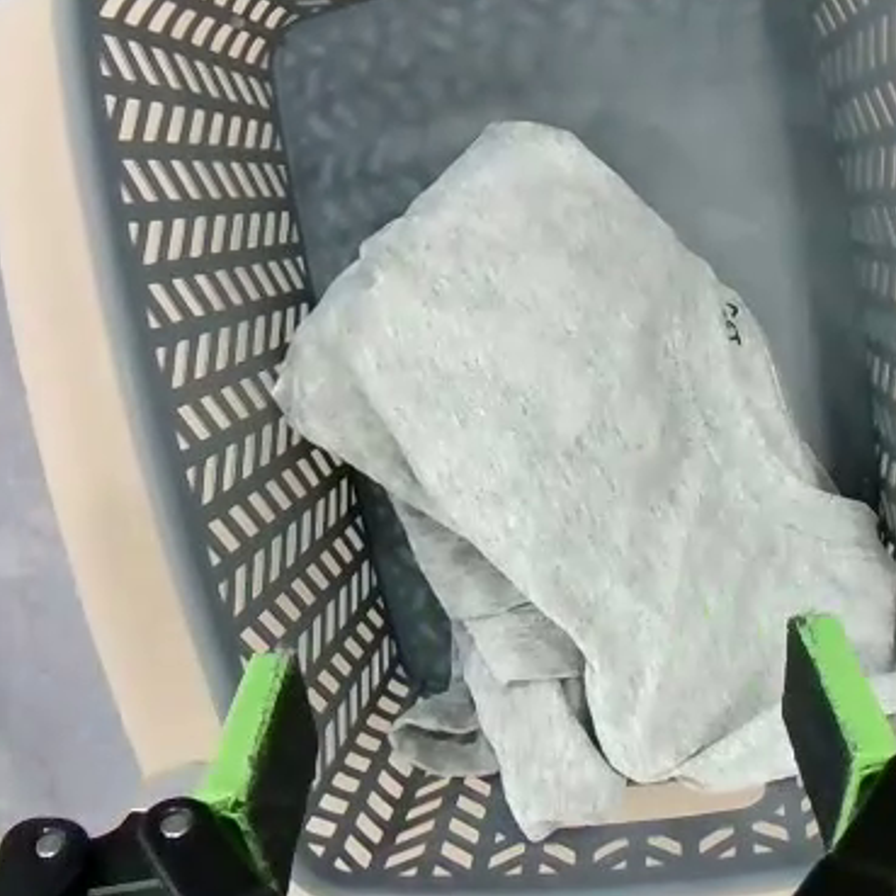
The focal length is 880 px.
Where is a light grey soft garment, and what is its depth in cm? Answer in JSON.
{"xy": [554, 392], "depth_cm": 25.0}
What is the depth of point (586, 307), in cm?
25.6
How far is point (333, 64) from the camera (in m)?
0.312
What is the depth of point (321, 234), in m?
0.328
